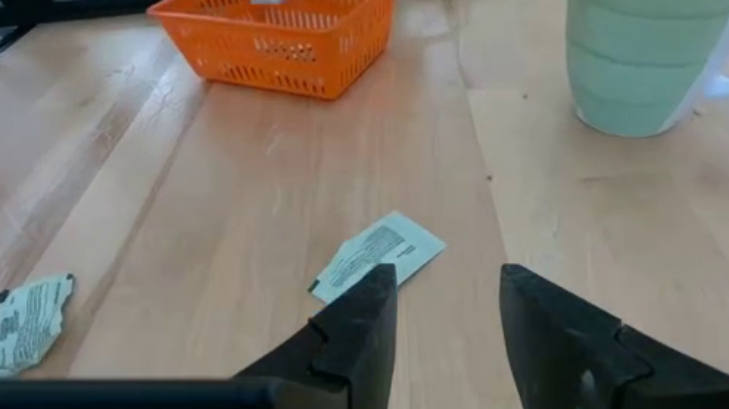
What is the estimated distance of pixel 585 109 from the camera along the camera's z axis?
0.872 ft

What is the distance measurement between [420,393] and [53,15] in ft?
1.797

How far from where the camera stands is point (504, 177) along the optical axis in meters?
0.252

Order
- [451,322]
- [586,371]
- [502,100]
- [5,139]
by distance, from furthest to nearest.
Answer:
1. [5,139]
2. [502,100]
3. [451,322]
4. [586,371]

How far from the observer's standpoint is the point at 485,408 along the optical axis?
6.53 inches

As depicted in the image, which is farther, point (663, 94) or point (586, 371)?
point (663, 94)

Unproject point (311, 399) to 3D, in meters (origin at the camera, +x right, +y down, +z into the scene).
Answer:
(-0.005, 0.017, 0.043)

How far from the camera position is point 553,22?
38.0 centimetres

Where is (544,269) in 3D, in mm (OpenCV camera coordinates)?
(79, 29, 205)

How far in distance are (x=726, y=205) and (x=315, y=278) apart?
0.653ft

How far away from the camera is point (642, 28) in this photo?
0.209 meters

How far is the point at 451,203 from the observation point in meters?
0.243

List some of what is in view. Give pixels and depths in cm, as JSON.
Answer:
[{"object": "loose packet", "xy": [379, 253], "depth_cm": 22.2}, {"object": "bin", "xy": [280, 30], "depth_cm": 29.9}]

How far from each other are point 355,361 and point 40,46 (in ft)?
1.768

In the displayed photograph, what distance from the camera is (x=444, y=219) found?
0.236 m

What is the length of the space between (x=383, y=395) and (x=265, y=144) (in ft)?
0.779

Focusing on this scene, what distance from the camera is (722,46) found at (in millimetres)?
210

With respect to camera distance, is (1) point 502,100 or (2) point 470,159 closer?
(2) point 470,159
